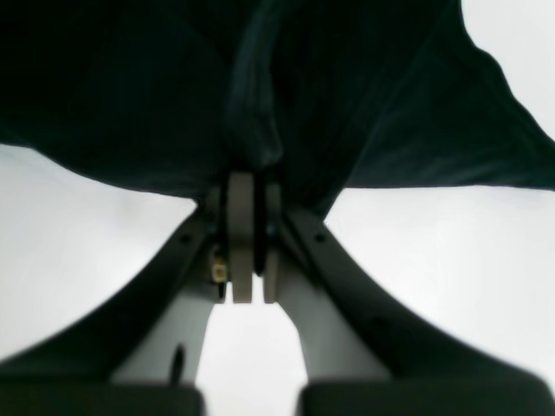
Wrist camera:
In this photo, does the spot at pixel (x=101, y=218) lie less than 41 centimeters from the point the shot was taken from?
yes
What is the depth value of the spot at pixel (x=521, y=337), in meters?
~0.249 meters
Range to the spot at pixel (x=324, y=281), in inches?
~2.7 inches
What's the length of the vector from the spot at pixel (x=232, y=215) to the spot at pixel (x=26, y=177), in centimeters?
~15.5 centimeters
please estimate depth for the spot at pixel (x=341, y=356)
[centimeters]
~6.3 centimeters
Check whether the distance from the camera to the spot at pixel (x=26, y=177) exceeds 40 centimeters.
no
